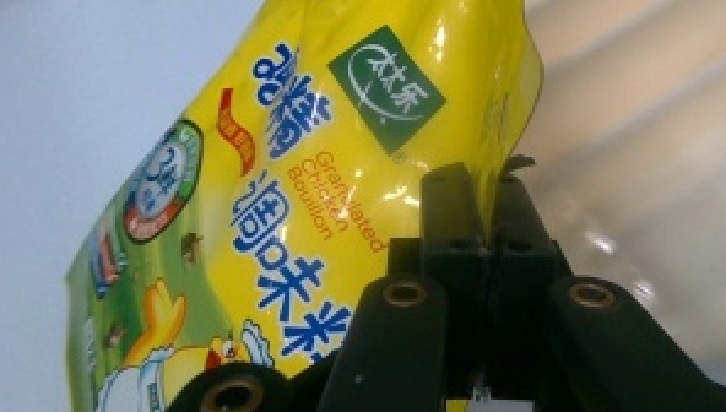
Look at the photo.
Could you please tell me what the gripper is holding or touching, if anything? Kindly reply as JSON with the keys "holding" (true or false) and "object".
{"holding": true, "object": "yellow bag of granulated chicken bouillon"}

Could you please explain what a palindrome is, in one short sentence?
A palindrome is a word or phrase that reads the same forwards and backwards.

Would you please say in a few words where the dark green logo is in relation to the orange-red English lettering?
Next to it, on the same packaging

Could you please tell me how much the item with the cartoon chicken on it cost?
Sorry, the photo can't show its price.

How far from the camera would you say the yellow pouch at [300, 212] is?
11.3 centimetres

